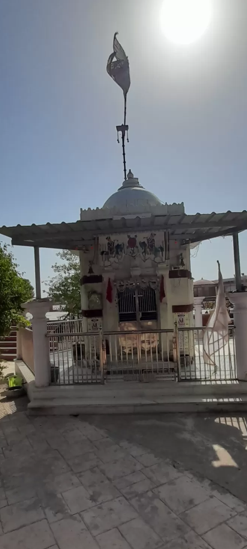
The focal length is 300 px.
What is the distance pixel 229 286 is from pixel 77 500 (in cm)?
3431

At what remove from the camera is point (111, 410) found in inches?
229

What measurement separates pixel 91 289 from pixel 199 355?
3.59 meters

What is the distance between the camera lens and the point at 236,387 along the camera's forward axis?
576cm

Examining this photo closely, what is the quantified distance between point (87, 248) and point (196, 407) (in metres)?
5.15

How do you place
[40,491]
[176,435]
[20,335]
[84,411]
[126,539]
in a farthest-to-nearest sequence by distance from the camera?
[20,335]
[84,411]
[176,435]
[40,491]
[126,539]

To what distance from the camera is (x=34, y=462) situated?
13.8 ft

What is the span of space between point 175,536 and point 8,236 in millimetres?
6115

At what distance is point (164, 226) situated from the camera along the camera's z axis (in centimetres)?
668

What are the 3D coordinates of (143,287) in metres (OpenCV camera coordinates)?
(0.54, 0.37, 8.17)

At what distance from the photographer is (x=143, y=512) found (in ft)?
9.87

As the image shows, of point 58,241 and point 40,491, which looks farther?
point 58,241

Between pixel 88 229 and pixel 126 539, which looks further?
pixel 88 229

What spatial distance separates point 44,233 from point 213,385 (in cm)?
481

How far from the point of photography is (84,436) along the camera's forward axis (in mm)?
4894

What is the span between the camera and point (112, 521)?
2920 mm

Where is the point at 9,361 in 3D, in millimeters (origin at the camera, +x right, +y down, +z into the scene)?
(-5036, 3858, 13393)

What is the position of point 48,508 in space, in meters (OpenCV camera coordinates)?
(-0.81, 2.54, 3.19)

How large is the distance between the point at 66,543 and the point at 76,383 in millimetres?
3860

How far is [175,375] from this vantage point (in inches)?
248

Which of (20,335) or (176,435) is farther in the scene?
(20,335)

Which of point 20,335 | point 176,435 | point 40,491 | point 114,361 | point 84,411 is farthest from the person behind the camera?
point 20,335

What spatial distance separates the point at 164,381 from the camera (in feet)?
20.4
